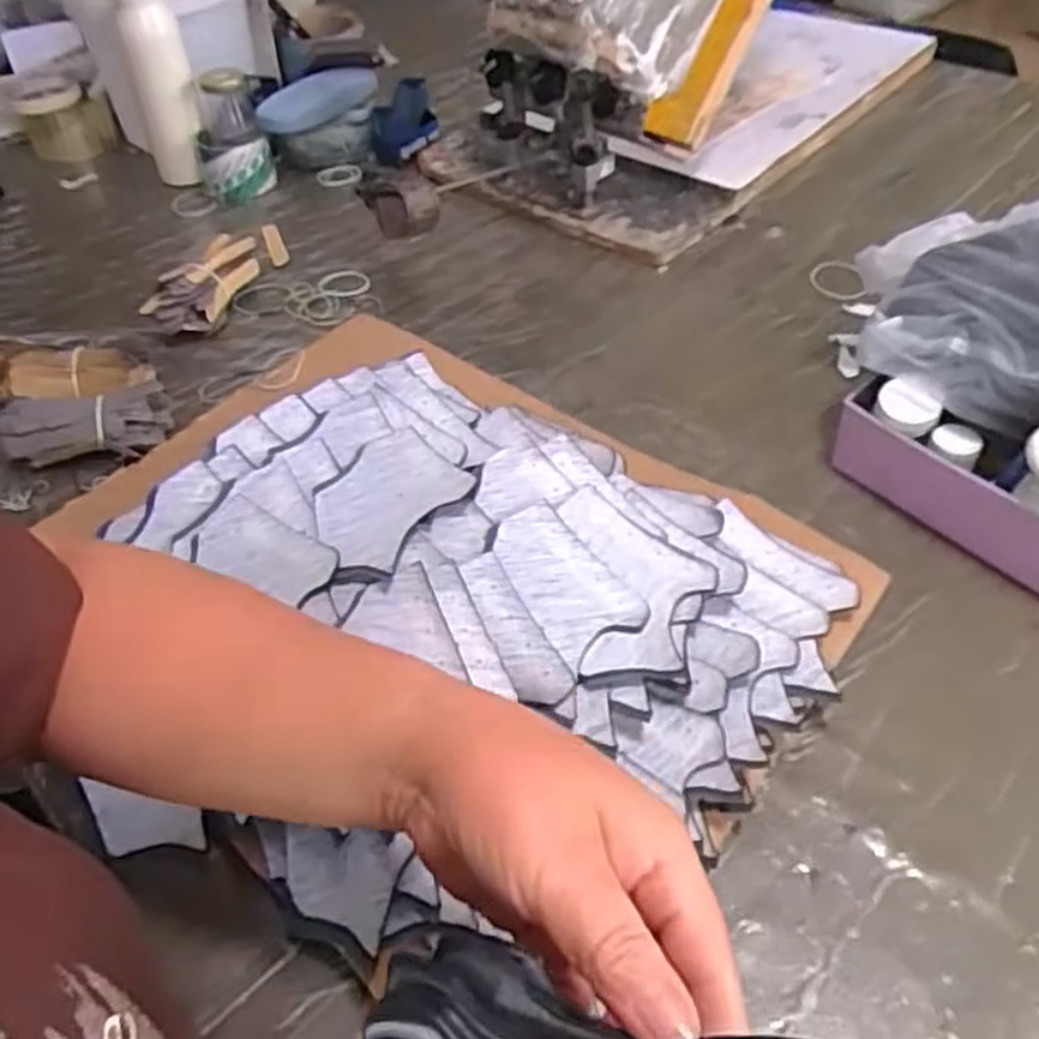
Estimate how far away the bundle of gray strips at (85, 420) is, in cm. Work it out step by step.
Edges: (0, 436), (172, 417)
Real size ≈ 13.6 cm
Size in the image = √((172 − 0)² + (436 − 417)²) = 173 px
Focal length ≈ 880 px
Distance = focal length × real size / size in the image = 880 × 13.6 / 173 = 69.2 cm
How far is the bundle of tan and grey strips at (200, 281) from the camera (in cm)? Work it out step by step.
Edges: (245, 235), (167, 335)
Real size ≈ 11.7 cm
Size in the image = √((245 − 167)² + (335 − 235)²) = 127 px
Distance = focal length × real size / size in the image = 880 × 11.7 / 127 = 81.1 cm
